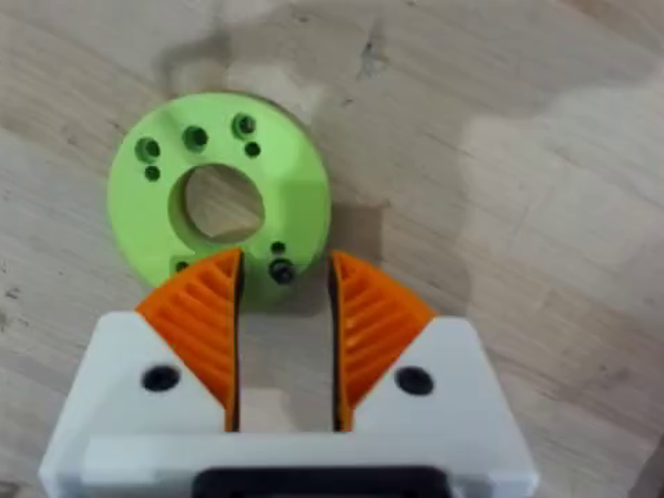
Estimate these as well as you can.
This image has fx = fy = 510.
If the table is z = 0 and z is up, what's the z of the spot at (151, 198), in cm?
1.9
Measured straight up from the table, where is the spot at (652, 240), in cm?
0.0
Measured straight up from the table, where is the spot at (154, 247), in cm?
1.9
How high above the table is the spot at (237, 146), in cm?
2.0
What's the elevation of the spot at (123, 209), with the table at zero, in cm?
1.9
